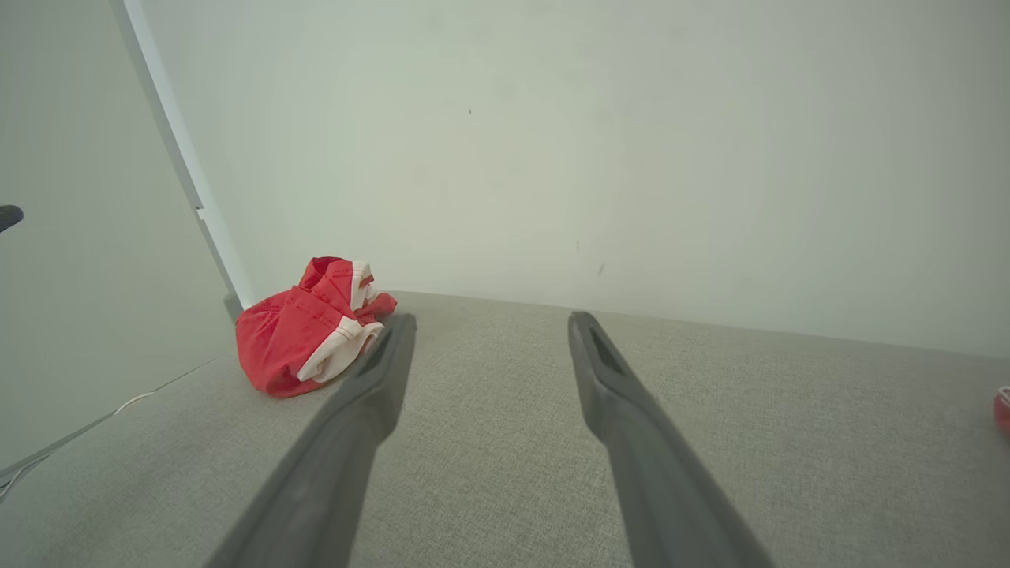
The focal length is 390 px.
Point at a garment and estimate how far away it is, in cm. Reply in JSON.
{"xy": [308, 326], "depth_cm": 35.3}
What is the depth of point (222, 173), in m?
0.969
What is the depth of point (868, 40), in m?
0.327
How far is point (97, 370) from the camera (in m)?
0.866
